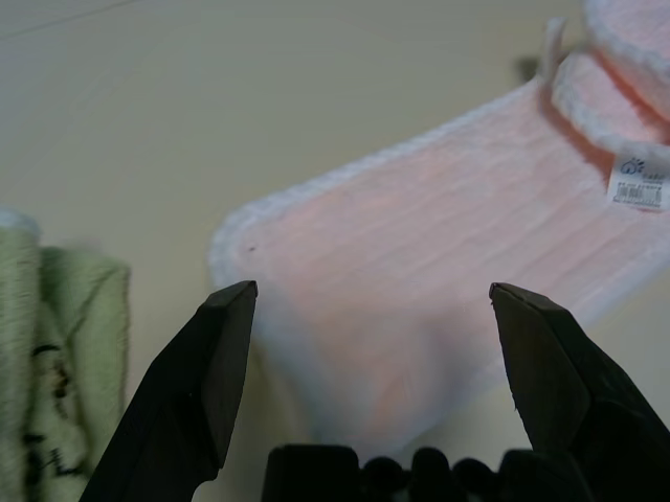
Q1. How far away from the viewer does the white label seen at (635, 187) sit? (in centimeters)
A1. 20

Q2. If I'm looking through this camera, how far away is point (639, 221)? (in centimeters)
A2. 21

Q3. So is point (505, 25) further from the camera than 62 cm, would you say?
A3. no

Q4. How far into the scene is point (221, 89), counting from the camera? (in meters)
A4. 0.28

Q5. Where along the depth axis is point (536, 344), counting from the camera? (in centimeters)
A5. 9

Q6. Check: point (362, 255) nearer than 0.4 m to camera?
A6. yes

